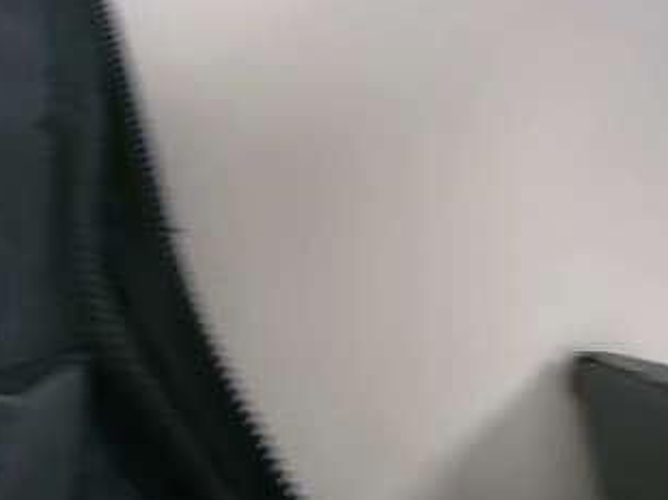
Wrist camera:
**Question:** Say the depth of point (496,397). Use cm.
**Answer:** It's roughly 10.6 centimetres from the lens.

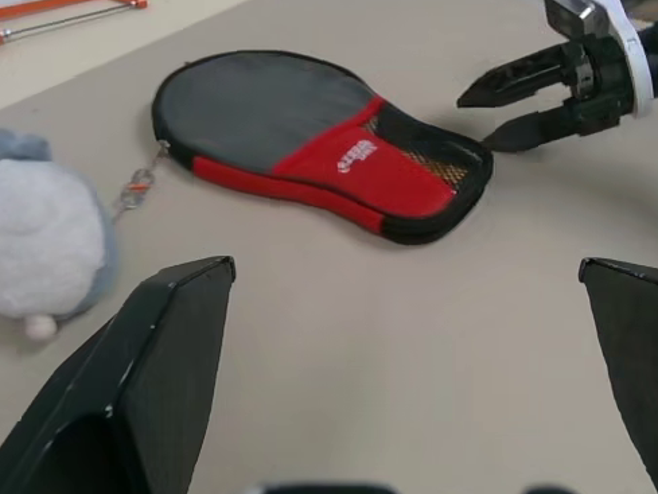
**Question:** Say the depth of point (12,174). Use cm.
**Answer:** It's roughly 24.6 centimetres from the lens.

